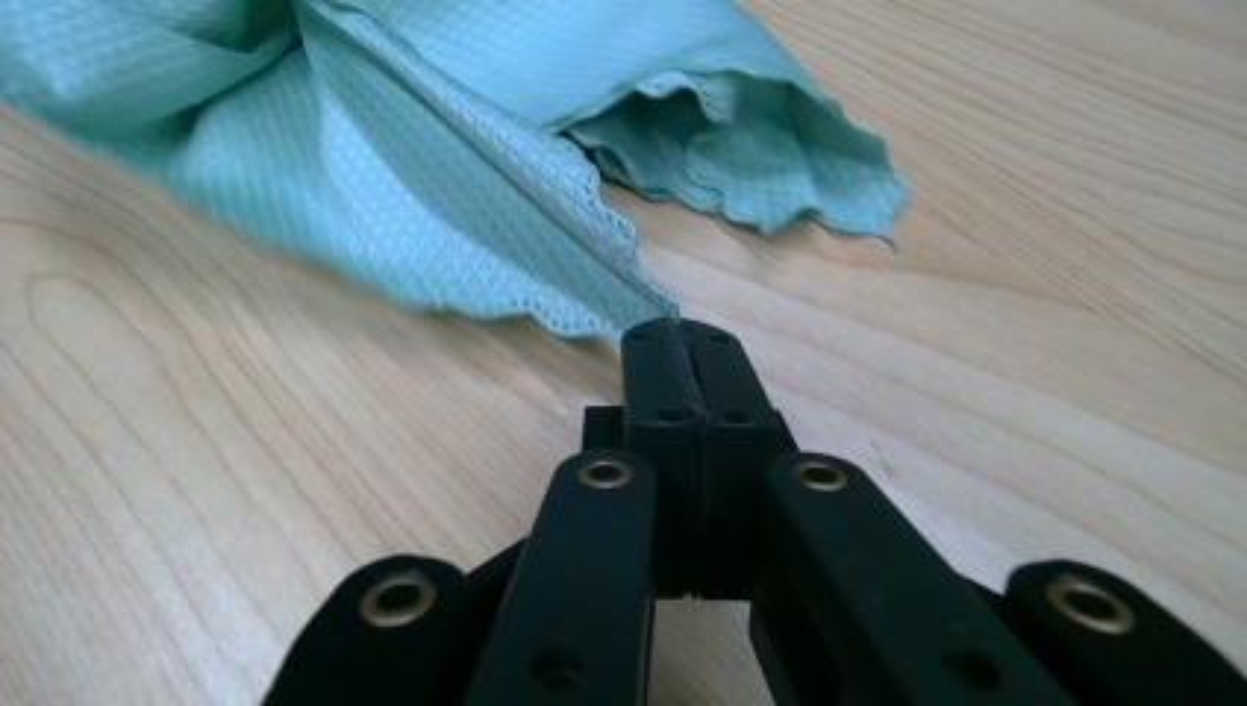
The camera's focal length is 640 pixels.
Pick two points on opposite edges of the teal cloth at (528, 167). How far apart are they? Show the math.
Real span ~ 16.0 cm
Endpoints: (130, 167), (889, 167)
Span in the image = 889 - 130 = 759 px
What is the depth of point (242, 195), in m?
0.114
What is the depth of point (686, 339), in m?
0.092
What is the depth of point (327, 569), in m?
0.101
